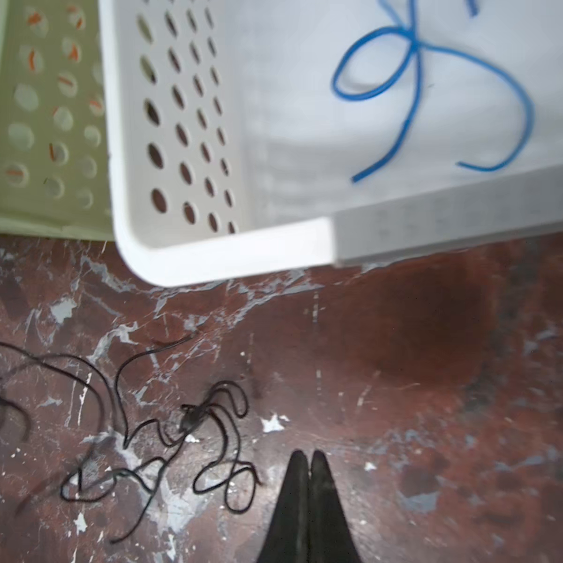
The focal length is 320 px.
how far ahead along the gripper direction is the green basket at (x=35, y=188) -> Approximately 77 mm.
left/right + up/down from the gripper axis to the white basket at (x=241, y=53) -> You'd move 32 mm to the left and 115 mm up.
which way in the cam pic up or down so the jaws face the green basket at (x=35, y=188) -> Nudge it up.
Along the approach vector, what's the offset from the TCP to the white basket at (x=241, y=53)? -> The white basket at (x=241, y=53) is 152 mm ahead.
